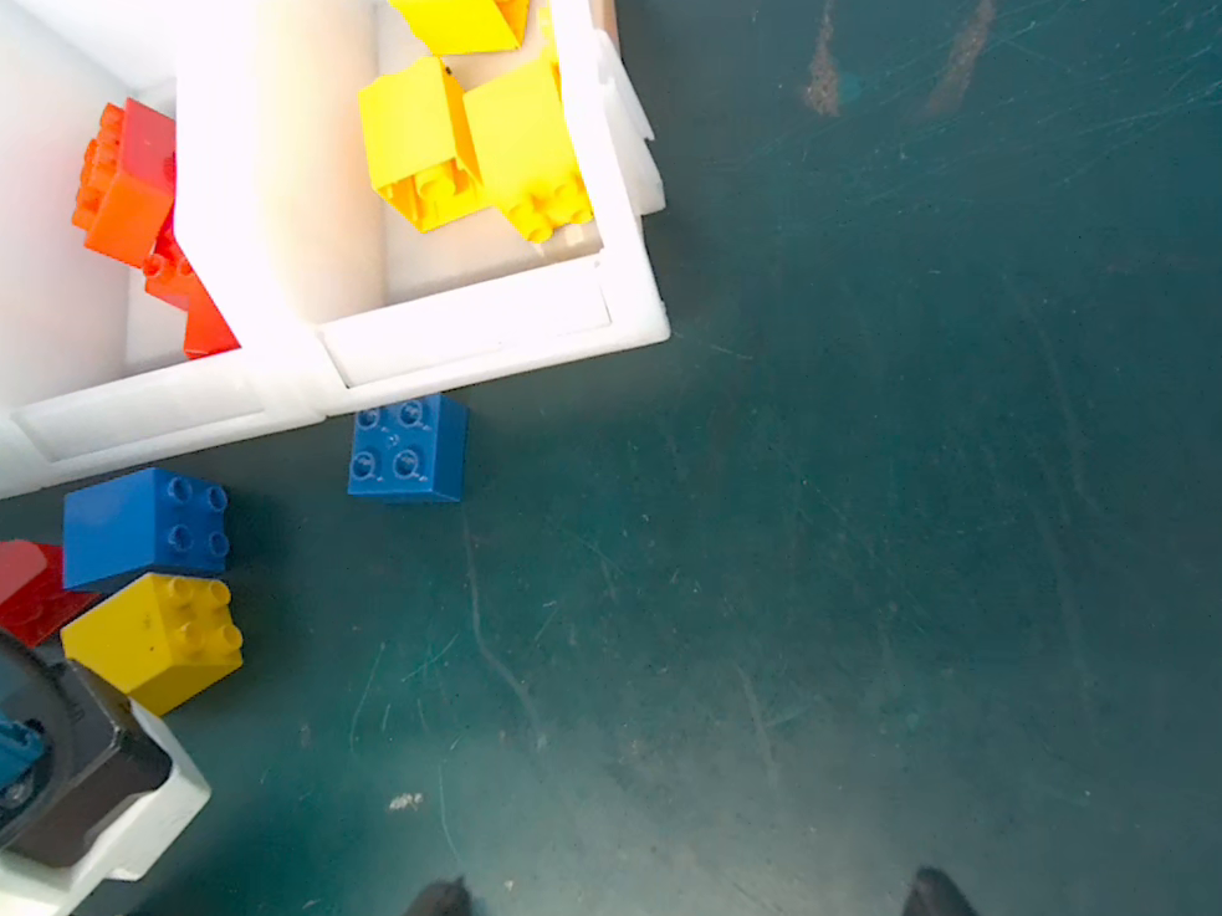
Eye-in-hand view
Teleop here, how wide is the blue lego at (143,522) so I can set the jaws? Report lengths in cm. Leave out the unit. 3.3
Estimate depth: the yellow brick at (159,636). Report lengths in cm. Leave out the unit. 27.4
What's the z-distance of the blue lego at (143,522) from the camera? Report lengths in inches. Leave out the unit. 11.2
